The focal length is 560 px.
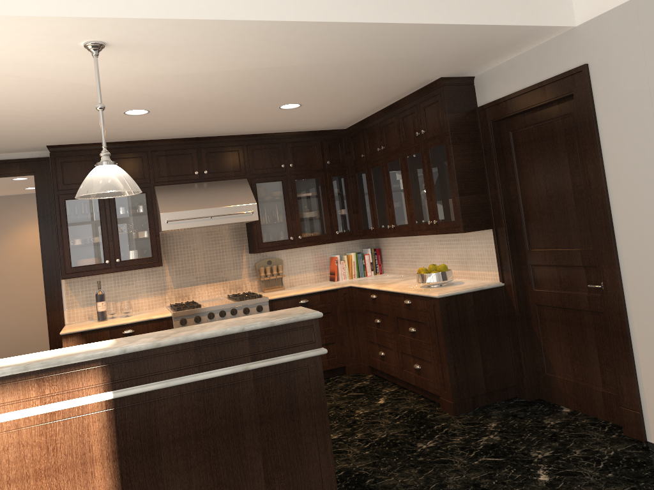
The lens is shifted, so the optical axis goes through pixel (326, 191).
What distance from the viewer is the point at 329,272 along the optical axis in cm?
643

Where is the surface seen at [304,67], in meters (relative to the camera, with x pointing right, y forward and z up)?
(-0.15, 3.77, 0.83)

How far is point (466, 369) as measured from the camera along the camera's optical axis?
4.31m

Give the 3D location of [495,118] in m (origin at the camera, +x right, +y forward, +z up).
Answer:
(1.32, 4.41, 0.57)

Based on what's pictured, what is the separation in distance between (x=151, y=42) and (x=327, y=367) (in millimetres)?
3840

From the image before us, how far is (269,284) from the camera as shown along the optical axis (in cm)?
606

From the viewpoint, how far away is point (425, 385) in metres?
4.61

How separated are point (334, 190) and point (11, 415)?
13.9 ft

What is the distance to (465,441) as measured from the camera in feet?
12.2

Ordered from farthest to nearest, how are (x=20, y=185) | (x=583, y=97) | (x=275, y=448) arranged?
(x=20, y=185), (x=583, y=97), (x=275, y=448)

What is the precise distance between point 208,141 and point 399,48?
110 inches

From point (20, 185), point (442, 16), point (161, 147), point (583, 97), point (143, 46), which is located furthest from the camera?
point (20, 185)

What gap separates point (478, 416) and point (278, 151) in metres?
3.26

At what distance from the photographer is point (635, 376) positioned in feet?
11.2

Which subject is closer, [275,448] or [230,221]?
[275,448]

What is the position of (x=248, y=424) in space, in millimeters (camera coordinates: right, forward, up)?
(-378, 2703, -1117)

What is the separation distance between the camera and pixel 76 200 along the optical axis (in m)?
5.31

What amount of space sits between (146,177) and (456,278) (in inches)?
123

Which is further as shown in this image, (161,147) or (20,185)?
(20,185)

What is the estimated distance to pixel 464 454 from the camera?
11.6 ft

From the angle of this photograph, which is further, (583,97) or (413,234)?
(413,234)

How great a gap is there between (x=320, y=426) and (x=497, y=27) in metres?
2.50

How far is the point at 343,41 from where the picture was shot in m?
3.34
